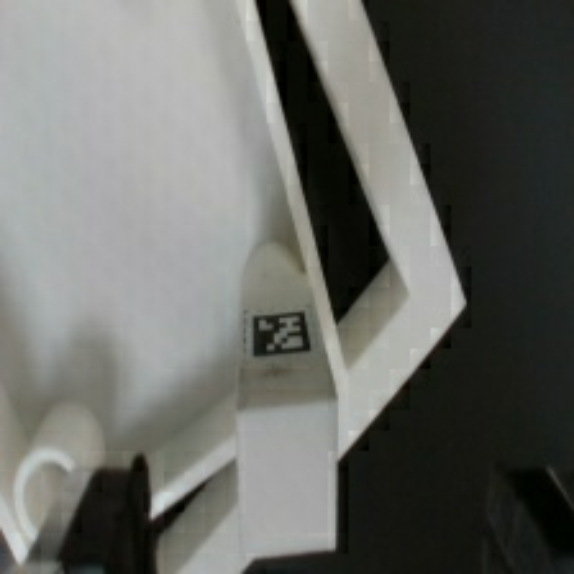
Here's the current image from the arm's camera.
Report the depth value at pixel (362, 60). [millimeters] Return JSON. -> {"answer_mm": 162}
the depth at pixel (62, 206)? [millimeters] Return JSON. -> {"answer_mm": 188}
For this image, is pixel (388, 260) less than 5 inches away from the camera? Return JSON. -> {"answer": false}
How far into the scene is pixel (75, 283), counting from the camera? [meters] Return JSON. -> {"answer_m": 0.196}
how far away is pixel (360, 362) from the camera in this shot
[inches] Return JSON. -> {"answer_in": 7.4}
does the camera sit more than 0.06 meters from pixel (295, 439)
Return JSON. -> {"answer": true}
